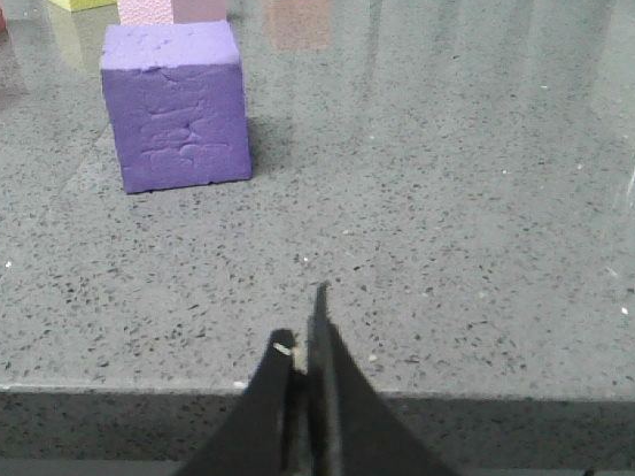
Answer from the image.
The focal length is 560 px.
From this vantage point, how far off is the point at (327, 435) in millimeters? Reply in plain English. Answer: 78 mm.
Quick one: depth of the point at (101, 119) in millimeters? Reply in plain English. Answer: Maybe 323 mm.
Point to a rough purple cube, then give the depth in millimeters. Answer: (175, 108), 239 mm
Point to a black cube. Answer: I don't see a black cube.
